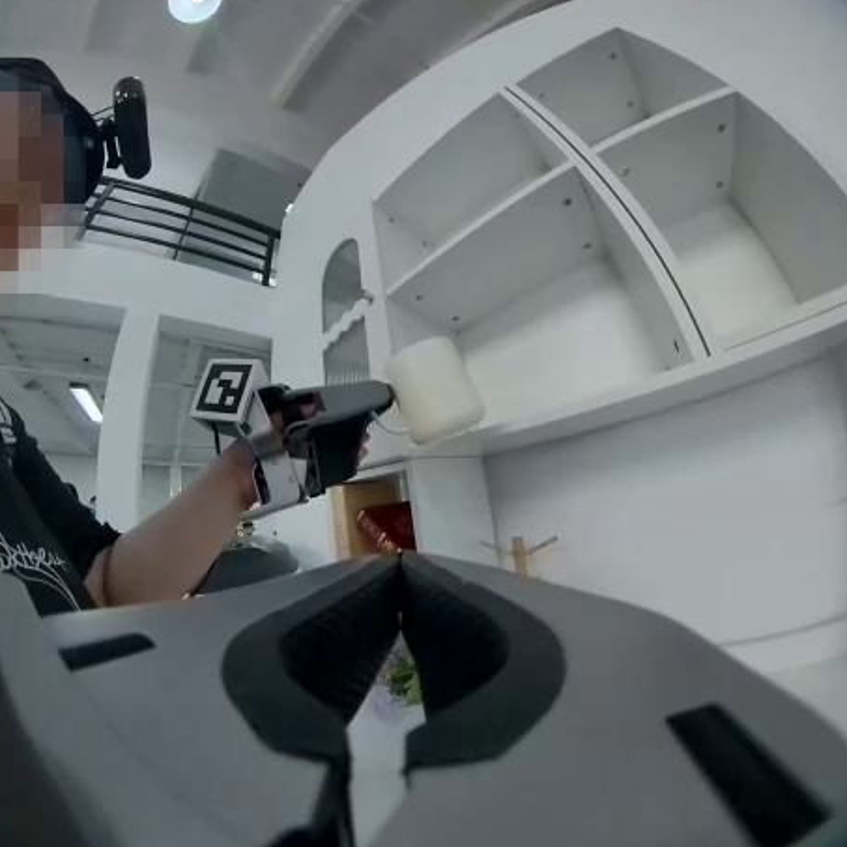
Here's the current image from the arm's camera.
Prompt: What's the range from the camera to the cup in millimeters? No need to be exact.
Response: The depth is 283 millimetres.

Prompt: I'm curious how wide the cup is. Answer in millimeters. No need to be exact.
Response: It measures about 84 millimetres.

